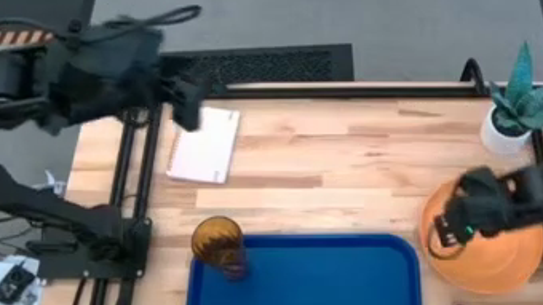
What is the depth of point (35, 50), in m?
0.543
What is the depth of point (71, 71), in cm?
50.0
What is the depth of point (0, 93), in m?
0.507
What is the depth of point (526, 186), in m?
0.707
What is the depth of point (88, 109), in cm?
56.6
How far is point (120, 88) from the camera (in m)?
0.589
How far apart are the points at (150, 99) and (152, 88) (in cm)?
1.5
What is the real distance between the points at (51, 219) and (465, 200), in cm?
64.4
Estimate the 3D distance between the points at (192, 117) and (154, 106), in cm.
7.2
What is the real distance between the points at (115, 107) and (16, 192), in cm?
29.1
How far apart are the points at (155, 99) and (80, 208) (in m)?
0.350
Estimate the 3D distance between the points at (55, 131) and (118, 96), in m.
0.082
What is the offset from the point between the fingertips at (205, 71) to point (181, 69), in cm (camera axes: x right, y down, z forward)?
-3.5, -0.3, 0.4
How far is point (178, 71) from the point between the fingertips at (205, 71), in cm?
3.9
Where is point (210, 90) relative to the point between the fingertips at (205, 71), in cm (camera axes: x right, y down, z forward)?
1.4, 3.1, -3.0
